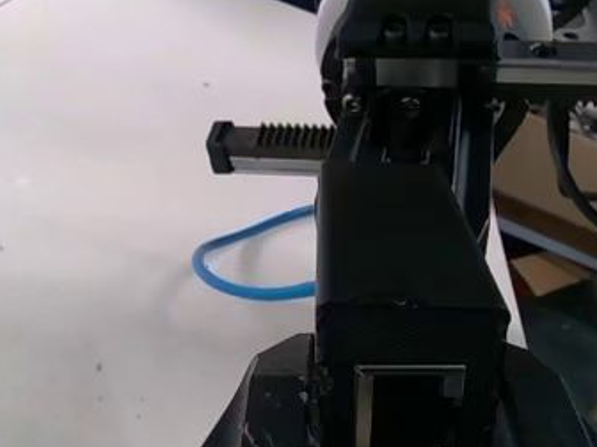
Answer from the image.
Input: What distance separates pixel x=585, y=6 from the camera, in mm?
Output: approx. 267 millimeters
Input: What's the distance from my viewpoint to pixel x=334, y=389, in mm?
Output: approx. 76 millimeters
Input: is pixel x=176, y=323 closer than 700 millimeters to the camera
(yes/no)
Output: yes
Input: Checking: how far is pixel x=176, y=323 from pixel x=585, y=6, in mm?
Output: approx. 205 millimeters
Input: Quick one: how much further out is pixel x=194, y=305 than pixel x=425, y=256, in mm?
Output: approx. 228 millimeters
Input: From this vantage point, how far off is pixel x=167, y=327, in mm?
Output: approx. 296 millimeters
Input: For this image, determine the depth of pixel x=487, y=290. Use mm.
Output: approx. 77 millimeters
